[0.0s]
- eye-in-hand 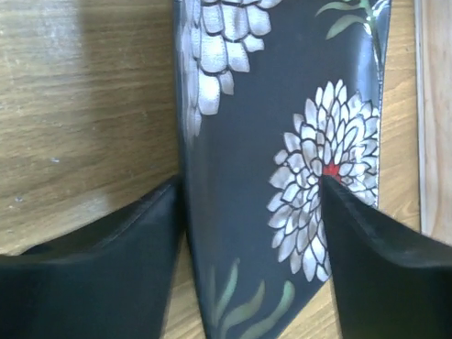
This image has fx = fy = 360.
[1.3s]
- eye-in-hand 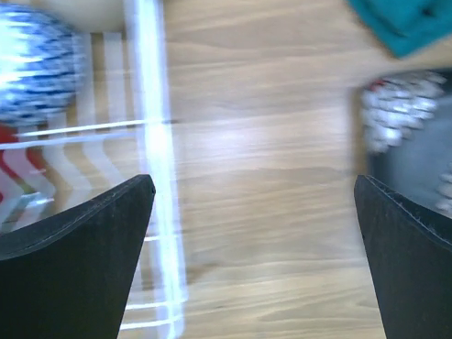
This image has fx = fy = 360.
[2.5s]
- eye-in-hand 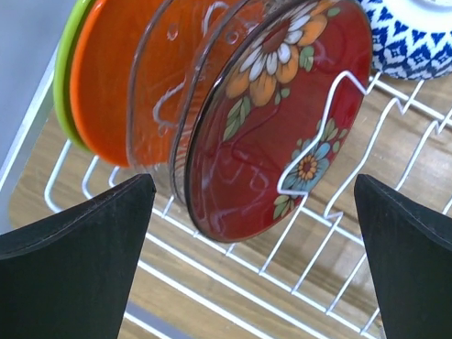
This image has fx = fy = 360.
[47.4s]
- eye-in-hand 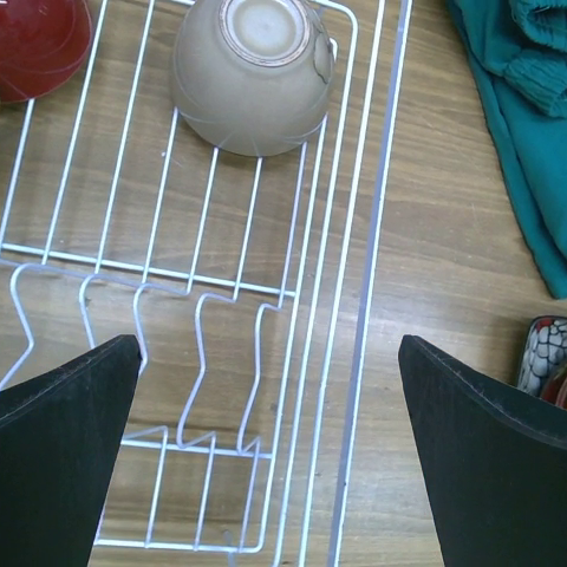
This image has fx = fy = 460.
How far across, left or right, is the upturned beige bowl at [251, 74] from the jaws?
For the upturned beige bowl at [251, 74]: 0.5 inches left.
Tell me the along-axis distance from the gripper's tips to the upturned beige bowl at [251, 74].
Roughly 7.2 inches ahead of the tips.
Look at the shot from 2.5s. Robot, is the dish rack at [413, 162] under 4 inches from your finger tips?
No
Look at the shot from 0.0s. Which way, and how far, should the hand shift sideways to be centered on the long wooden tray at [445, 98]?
About 6.3 inches right, I think.
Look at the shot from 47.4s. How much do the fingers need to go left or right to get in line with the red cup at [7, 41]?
About 5.9 inches left, I think.
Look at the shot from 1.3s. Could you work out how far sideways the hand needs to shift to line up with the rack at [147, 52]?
Just about 4.6 inches left.
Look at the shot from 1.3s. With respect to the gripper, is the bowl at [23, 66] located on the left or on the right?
From what I can see, left.
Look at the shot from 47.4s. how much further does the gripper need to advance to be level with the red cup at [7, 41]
It's 7.4 inches.
